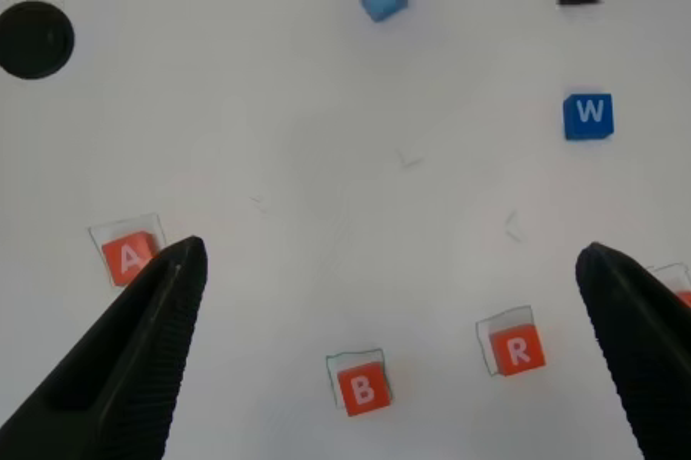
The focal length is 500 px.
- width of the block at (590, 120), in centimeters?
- 3.5 cm
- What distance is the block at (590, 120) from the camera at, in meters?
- 0.352 m
